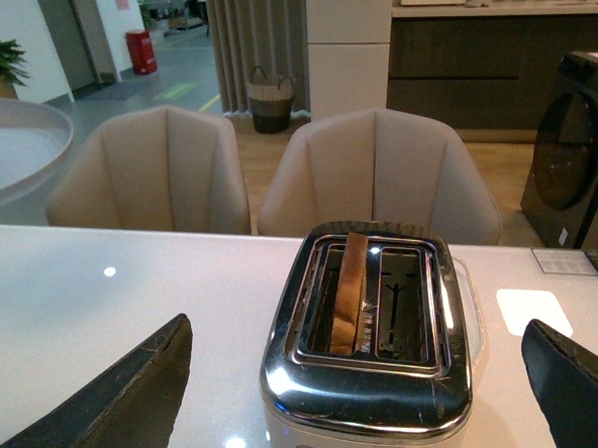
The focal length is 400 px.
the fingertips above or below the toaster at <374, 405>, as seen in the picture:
Above
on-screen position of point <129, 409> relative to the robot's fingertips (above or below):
Below
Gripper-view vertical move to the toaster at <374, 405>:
Down
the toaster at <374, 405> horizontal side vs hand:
Right
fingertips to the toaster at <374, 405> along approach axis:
9.5 cm
